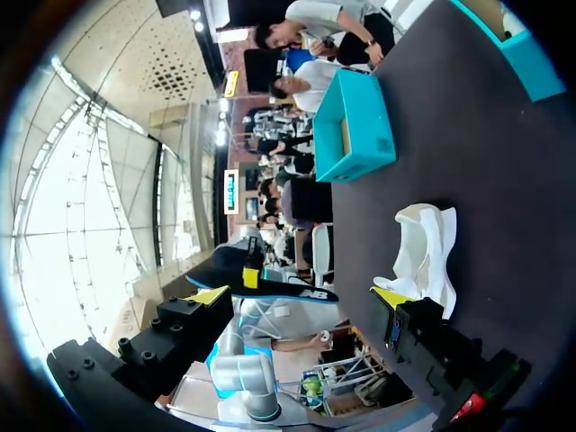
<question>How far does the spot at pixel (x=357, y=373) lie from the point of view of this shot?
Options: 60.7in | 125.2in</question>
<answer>60.7in</answer>
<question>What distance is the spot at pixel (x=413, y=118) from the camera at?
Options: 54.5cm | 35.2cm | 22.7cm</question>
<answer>35.2cm</answer>
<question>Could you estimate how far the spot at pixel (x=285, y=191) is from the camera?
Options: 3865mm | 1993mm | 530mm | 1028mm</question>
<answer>1993mm</answer>
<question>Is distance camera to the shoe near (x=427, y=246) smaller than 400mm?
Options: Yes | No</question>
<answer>Yes</answer>
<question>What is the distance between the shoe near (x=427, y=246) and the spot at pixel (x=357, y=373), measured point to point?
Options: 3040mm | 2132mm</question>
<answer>2132mm</answer>
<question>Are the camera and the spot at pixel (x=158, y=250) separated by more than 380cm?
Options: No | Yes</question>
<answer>Yes</answer>
